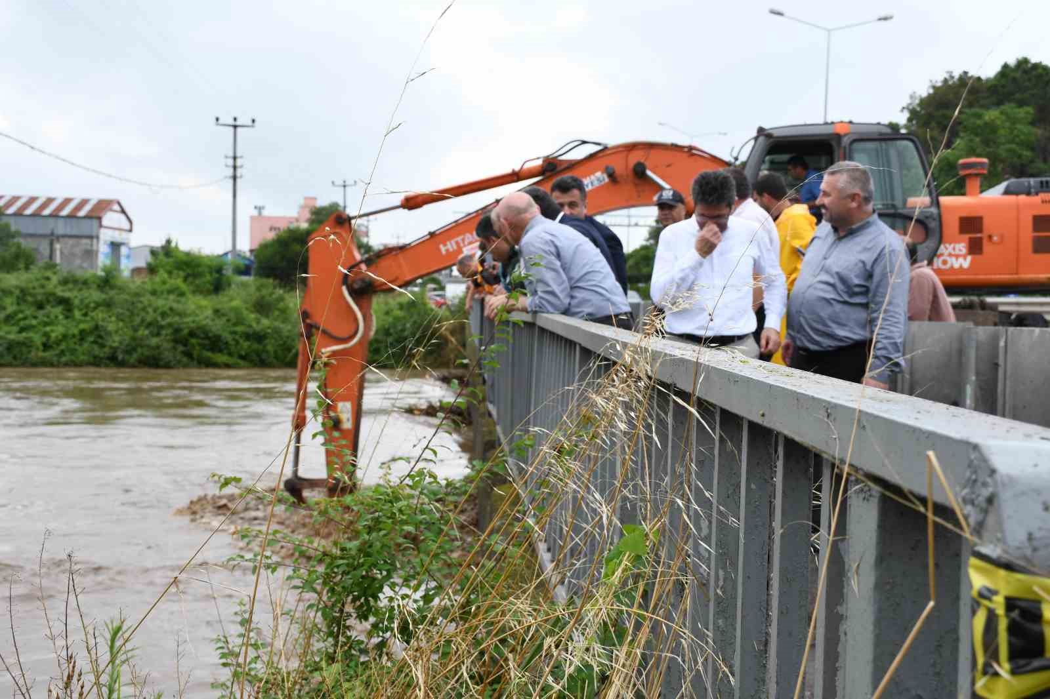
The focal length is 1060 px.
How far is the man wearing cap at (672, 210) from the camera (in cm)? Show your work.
Edges: (666, 188), (673, 223)
Real size ≈ 21.9 cm
Size in the image = √((673 - 666)² + (223 - 188)²) = 36 px
Depth = focal length × real size / size in the image = 1060 × 21.9 / 36 = 644.8 cm
